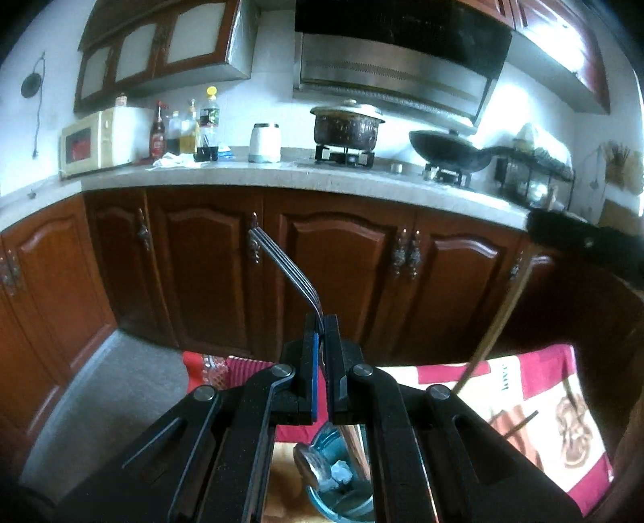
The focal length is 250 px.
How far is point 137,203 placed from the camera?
0.624 meters

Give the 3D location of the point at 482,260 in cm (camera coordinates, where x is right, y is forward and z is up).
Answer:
(50.5, 64.4, 1.1)

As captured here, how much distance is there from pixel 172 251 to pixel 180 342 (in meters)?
0.444

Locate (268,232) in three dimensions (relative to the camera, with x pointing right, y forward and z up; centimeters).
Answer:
(-13.2, 65.2, 8.4)

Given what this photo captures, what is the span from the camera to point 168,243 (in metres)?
0.689

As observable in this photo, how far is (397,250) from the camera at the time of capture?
2.134ft

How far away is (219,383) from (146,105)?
1486 millimetres

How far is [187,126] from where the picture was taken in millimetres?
789

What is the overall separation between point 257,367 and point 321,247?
39.5cm

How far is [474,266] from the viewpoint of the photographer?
65.5 cm

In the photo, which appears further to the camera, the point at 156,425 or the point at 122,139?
the point at 122,139

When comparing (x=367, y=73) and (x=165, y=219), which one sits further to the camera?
(x=367, y=73)

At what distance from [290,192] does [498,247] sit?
639mm

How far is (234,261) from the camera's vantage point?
700 millimetres

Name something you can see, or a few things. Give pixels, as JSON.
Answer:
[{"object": "cloth-covered counter", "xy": [523, 402]}, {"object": "spoon", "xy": [308, 463]}, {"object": "fork", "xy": [287, 267]}]

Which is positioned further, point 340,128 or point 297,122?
point 297,122

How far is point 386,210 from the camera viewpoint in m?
0.605

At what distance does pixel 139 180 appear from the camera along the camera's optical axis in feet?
1.917
